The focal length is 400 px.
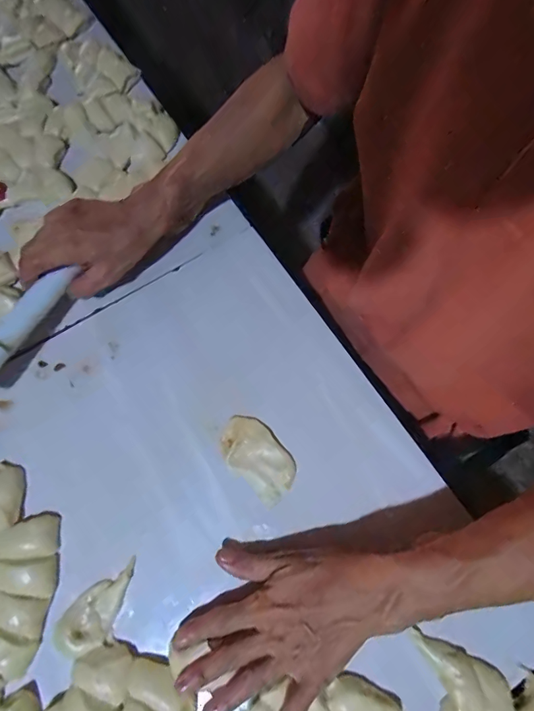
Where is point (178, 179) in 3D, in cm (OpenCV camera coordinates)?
(-8.7, -17.3, 39.0)

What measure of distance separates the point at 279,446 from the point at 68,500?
209mm

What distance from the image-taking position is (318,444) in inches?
17.89

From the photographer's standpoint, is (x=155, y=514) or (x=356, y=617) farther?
(x=155, y=514)

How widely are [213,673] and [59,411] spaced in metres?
0.27

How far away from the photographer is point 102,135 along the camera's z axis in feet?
1.64

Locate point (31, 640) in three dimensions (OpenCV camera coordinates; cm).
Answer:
(-19.9, 24.1, 33.5)

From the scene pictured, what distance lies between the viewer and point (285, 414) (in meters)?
0.46

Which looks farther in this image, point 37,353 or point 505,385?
point 37,353

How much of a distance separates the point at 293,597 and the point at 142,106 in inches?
22.49

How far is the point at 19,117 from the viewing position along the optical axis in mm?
507

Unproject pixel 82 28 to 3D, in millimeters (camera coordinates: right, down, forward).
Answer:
(-267, -473, 574)

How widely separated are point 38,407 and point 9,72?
0.48m

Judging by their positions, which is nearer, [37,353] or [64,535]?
[64,535]

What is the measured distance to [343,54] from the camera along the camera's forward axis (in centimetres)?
37.3

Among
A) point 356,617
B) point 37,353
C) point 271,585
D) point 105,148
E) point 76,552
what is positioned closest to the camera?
point 356,617

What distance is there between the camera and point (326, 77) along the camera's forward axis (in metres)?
0.39

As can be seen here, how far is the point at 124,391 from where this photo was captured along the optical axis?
41.9 cm

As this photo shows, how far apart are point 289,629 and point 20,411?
326 mm

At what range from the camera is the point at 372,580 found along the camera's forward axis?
29.2 cm

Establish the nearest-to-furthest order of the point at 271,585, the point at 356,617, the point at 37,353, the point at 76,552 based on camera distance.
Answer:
the point at 356,617
the point at 271,585
the point at 76,552
the point at 37,353

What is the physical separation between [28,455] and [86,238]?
219 millimetres

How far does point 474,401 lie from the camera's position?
1.086 ft
